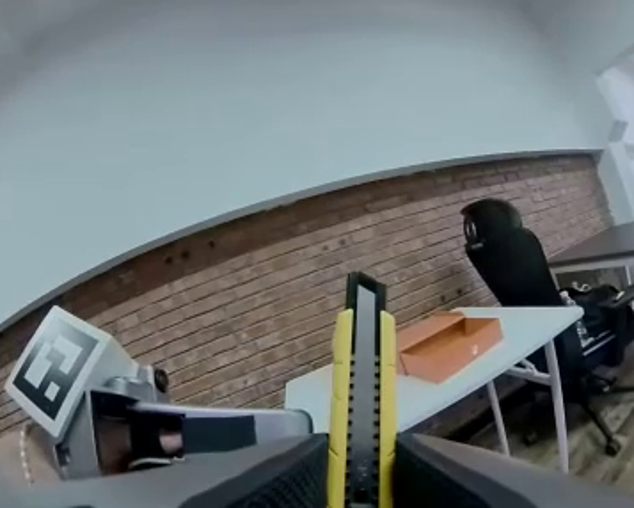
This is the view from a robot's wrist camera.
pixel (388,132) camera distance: 122.2 centimeters
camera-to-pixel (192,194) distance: 105.8 centimeters
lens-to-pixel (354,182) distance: 118.8 centimeters
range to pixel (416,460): 7.5 centimeters
